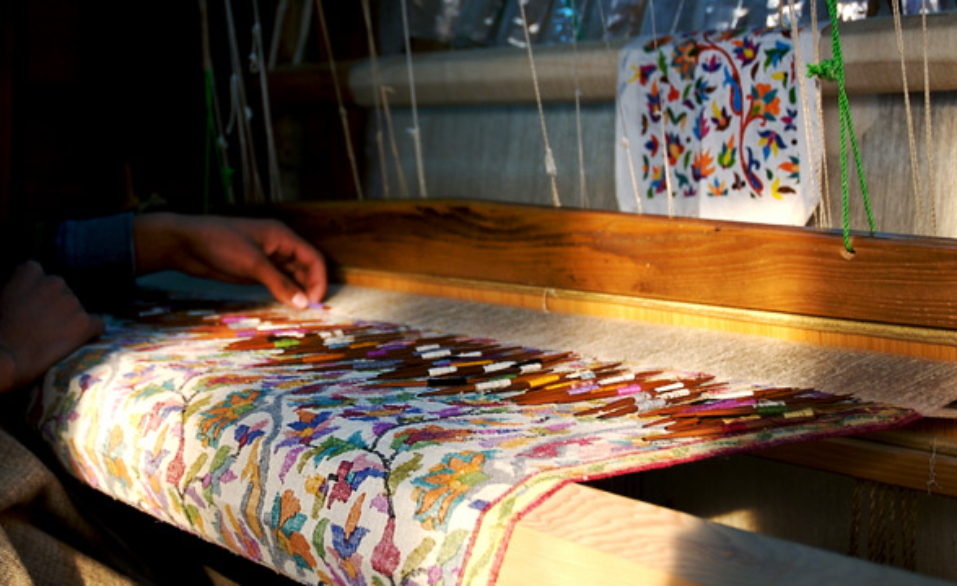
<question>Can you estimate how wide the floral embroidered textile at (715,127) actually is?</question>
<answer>I'd put it at 26.8cm.</answer>
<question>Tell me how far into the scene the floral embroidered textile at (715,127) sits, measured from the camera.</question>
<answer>Approximately 197.6cm.</answer>
